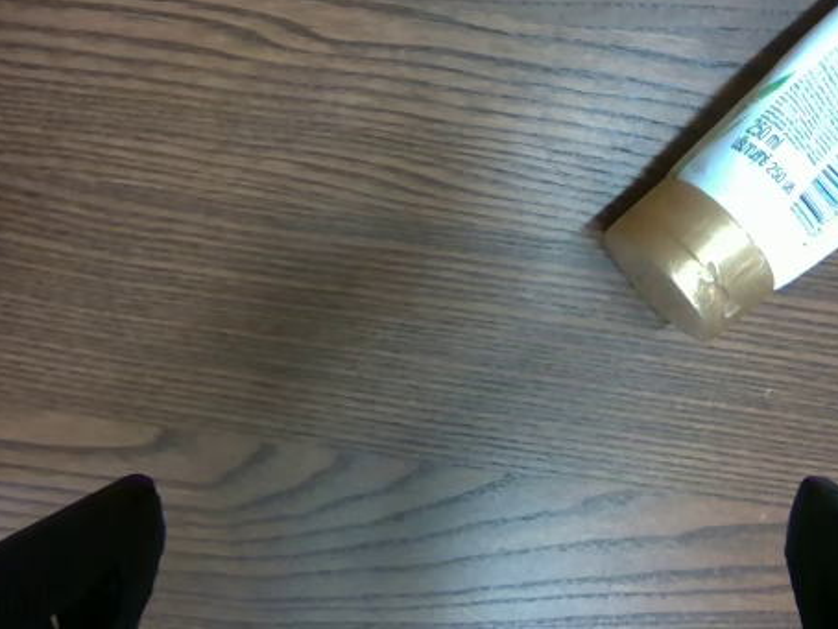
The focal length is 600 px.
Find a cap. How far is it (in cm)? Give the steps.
Position in the image: (687, 253)
Opposite edges: (639, 201), (741, 316)
Apparent size = sqrt((741 - 639)^2 + (316 - 201)^2) = 154 px
True size ≈ 4.6 cm
Depth = focal length * true size / apparent size = 600 * 4.6 / 154 = 17.9 cm
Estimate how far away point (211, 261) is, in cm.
22.1
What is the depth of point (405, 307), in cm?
22.2
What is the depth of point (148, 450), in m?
0.235
